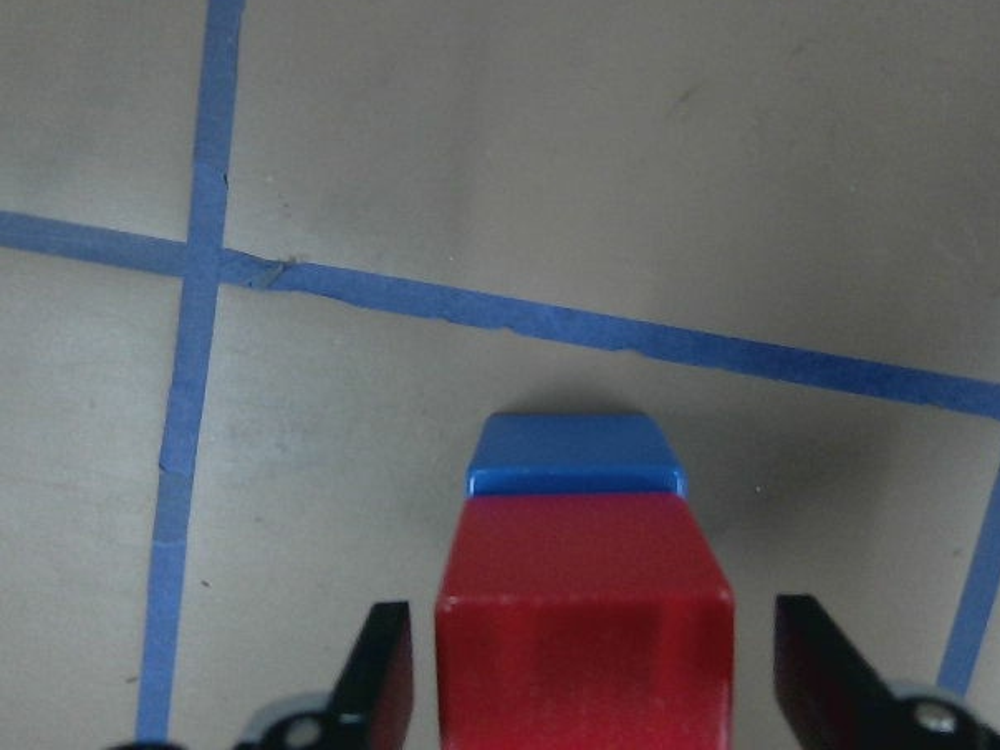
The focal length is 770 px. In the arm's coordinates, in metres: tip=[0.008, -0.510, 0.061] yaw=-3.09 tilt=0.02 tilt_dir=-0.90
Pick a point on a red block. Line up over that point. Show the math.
Red block: at (583, 616)
Spot straight below the gripper: (589, 629)
Gap right in the image ≈ -0.003 m
Gap up in the image ≈ 0.016 m
Image right, in the arm's axes = (cos(yaw), sin(yaw)) = (cos(-3.09), sin(-3.09)) = (-0.999, -0.052)
Image up, in the arm's axes = (-sin(yaw), cos(yaw)) = (0.052, -0.999)
Move = gap right * image right + gap up * image up = -0.003 * (-0.999, -0.052) + 0.016 * (0.052, -0.999) = (0.004, -0.016) m
Target = tip + move = (0.008, -0.510) + (0.004, -0.016) = (0.012, -0.526) m
Distance to move = sqrt(0.004^2 + (-0.016)^2) = 0.016 m
Lined up before moving (within 0.02 m)? 0.016 < 0.02, so yes
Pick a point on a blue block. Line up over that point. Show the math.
Blue block: at (576, 456)
Spot straight below the gripper: (589, 629)
Gap right in the image ≈ -0.001 m
Gap up in the image ≈ 0.031 m
Image right, in the arm's axes = (cos(yaw), sin(yaw)) = (cos(-3.09), sin(-3.09)) = (-0.999, -0.052)
Image up, in the arm's axes = (-sin(yaw), cos(yaw)) = (0.052, -0.999)
Move = gap right * image right + gap up * image up = -0.001 * (-0.999, -0.052) + 0.031 * (0.052, -0.999) = (0.003, -0.031) m
Target = tip + move = (0.008, -0.510) + (0.003, -0.031) = (0.011, -0.541) m
Distance to move = sqrt(0.003^2 + (-0.031)^2) = 0.031 m
Lined up before moving (within 0.02 m)? 0.031 >= 0.02, so no
